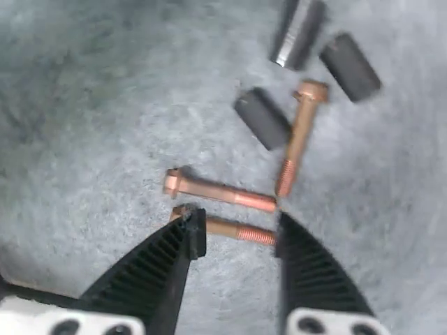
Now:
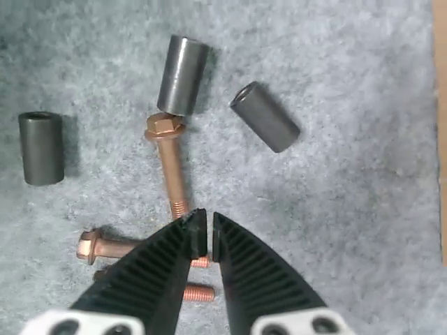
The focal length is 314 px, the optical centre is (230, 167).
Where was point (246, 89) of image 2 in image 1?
[337, 40]
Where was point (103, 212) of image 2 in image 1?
[186, 153]
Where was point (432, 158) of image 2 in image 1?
out of view
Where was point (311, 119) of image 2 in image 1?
[393, 74]
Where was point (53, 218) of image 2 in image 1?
[140, 155]
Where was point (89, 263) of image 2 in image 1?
[172, 197]
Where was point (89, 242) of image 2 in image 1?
[175, 178]
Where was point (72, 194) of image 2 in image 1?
[160, 133]
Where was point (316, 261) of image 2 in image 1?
[375, 214]
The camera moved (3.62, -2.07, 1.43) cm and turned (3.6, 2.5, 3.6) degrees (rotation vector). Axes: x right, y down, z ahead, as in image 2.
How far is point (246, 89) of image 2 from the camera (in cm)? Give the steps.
Match in image 1: (337, 40)
Lens distortion: small
With the camera's turn undone = (337, 40) rotated by (-3.6, -2.5, -3.6) degrees = (312, 58)
Disparity in x = 312 - 246 = 66 px
Pixels from centre = 312 - 230 = 82 px
Depth = (focal length · move right - pixels from centre · move ahead) / disparity = (314 · 3.62 - 82 · 1.43) / 66 = (1136.68 - 117.26) / 66 = 1019.42 / 66 = 15.4 cm
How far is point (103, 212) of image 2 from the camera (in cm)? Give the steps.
Match in image 1: (186, 153)
Lens distortion: small
With the camera's turn undone = (186, 153) rotated by (-3.6, -2.5, -3.6) degrees = (172, 176)
Disparity in x = 172 - 103 = 69 px
Pixels from centre = 172 - 230 = -58 px
Depth = (focal length · move right - pixels from centre · move ahead) / disparity = (314 · 3.62 - (-58) · 1.43) / 69 = (1136.68 - (-82.94)) / 69 = 1219.62 / 69 = 17.7 cm
